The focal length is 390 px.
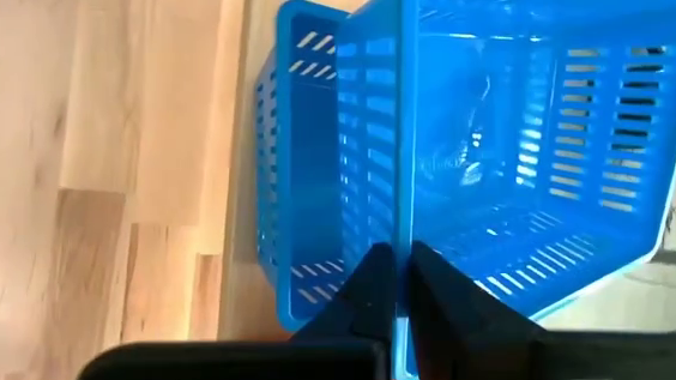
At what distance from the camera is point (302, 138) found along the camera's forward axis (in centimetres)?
15.8

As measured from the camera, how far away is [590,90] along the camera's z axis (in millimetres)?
198

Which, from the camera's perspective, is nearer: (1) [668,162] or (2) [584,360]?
(2) [584,360]

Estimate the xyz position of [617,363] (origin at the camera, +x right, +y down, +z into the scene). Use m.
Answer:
(0.025, 0.016, 0.033)

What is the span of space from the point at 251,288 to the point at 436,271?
0.122 m

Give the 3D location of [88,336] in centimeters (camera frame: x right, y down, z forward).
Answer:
(-17.2, 10.1, 27.6)

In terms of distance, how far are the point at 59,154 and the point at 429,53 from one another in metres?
0.244

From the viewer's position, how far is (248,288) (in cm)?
18.4

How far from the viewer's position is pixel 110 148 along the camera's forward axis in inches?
11.04

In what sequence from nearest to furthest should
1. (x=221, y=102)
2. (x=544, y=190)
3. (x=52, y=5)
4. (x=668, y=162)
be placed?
(x=668, y=162)
(x=544, y=190)
(x=52, y=5)
(x=221, y=102)

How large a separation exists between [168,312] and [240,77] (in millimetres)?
207

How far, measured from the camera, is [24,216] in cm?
25.6

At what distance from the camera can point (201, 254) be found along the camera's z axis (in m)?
0.317

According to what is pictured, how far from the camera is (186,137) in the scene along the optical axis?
0.307 metres

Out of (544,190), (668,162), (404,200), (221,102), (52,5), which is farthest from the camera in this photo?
(221,102)

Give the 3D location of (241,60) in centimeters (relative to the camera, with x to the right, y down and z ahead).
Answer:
(-4.5, -6.0, 18.5)

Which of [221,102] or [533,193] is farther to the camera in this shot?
[221,102]

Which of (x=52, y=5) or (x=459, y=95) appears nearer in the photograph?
(x=459, y=95)

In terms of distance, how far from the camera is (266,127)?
15.9 cm

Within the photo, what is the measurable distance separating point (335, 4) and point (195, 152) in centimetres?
16.8

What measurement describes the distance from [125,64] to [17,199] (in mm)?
111

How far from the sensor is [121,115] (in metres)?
0.283
